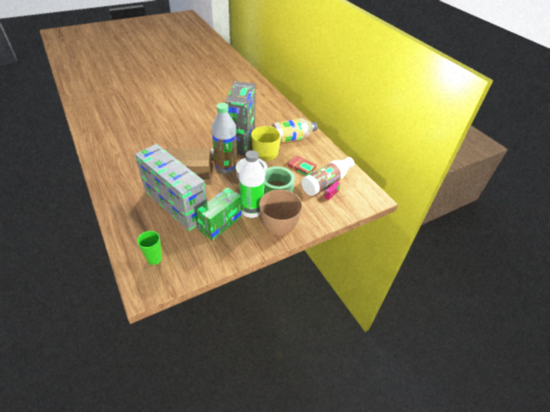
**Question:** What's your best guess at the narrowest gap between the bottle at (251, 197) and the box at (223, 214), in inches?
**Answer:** 0.3 inches

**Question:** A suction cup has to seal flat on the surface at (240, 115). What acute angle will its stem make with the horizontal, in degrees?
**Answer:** 0 degrees

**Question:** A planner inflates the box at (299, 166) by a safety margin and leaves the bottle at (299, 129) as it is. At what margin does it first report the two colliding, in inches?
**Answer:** 2.8 inches

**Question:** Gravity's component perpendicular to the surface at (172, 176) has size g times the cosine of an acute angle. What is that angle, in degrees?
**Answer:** 0 degrees

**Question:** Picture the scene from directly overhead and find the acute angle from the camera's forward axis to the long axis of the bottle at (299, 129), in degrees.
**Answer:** 66 degrees

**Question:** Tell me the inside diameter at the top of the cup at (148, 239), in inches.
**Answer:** 1.8 inches

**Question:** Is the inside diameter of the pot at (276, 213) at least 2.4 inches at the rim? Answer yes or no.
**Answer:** Yes

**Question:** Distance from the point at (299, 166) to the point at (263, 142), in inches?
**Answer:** 5.1 inches

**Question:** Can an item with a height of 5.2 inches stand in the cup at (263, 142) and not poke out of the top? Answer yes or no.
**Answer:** No

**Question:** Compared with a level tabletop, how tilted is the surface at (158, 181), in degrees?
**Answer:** 90 degrees

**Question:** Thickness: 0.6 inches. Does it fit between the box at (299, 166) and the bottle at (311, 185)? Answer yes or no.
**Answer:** Yes

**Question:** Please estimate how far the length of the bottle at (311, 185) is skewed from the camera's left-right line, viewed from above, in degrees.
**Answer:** 41 degrees

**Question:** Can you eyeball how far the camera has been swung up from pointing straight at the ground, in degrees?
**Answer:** 44 degrees

